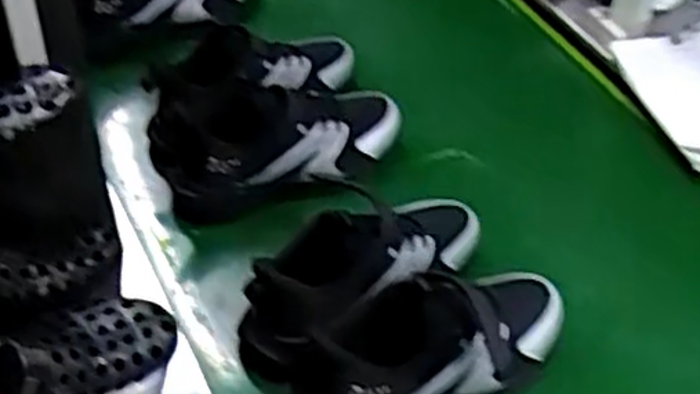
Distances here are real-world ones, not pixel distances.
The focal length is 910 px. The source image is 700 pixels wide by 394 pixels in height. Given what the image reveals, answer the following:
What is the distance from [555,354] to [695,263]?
20.0 centimetres

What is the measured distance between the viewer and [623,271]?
871mm

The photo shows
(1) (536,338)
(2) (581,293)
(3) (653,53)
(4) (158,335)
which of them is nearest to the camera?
(4) (158,335)

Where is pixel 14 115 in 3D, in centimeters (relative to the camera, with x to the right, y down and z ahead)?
(-23.8, -5.8, 63.5)

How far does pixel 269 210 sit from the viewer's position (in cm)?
89.6

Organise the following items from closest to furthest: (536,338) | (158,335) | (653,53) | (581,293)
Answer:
(158,335) < (536,338) < (581,293) < (653,53)

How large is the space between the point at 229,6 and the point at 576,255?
1.648 ft

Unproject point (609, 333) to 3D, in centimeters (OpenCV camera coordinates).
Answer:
(22.6, 12.0, 80.9)

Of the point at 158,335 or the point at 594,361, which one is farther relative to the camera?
the point at 594,361

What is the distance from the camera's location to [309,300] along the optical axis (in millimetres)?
711

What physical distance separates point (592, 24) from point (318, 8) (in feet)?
1.07

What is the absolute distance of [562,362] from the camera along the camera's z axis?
2.546 ft

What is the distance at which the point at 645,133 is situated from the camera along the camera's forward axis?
3.304ft

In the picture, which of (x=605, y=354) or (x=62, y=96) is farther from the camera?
(x=605, y=354)

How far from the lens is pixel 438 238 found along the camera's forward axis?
82.8cm

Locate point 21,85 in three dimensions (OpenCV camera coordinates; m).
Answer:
(-0.236, -0.080, 0.645)

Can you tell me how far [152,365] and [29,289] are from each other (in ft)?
0.38

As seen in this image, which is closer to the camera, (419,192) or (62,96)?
(62,96)

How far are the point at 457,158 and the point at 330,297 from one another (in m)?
0.31

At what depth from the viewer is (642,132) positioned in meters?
1.01

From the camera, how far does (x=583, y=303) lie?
83.7cm

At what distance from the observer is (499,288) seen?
76.2cm

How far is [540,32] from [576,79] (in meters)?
0.08
